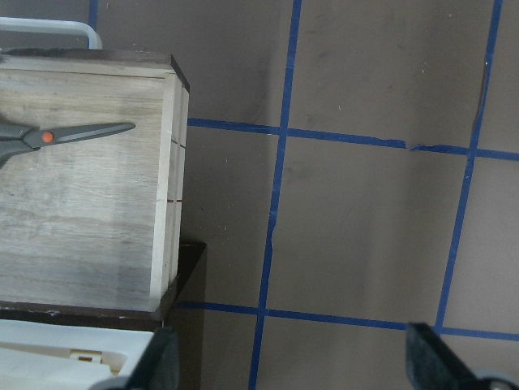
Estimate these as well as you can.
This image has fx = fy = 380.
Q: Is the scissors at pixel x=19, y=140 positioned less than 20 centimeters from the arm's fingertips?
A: no
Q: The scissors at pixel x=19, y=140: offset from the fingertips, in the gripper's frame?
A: left by 24.6 centimeters, up by 9.0 centimeters and forward by 20.6 centimeters
